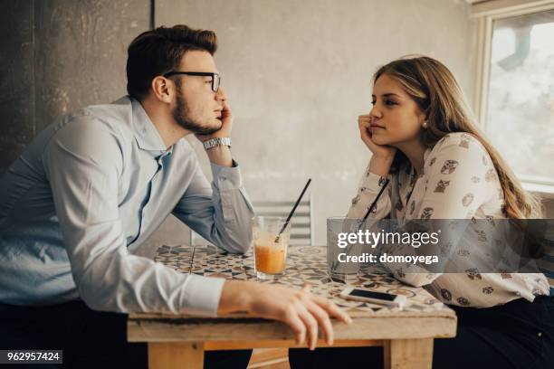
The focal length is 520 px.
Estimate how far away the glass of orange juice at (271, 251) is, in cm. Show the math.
Opposite edges: (270, 216), (267, 280)
True span parallel to the image plane ≈ 16.4 cm
Apparent span = √((270 - 267)² + (280 - 216)²) = 64 px
Distance from the camera = focal length × true span / apparent span = 520 × 16.4 / 64 = 133.2 cm
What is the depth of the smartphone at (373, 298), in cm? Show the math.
Opposite edges: (340, 292), (406, 302)
True span parallel to the image plane ≈ 14.8 cm
Apparent span = √((406 - 340)² + (302 - 292)²) = 67 px
Distance from the camera = focal length × true span / apparent span = 520 × 14.8 / 67 = 114.9 cm
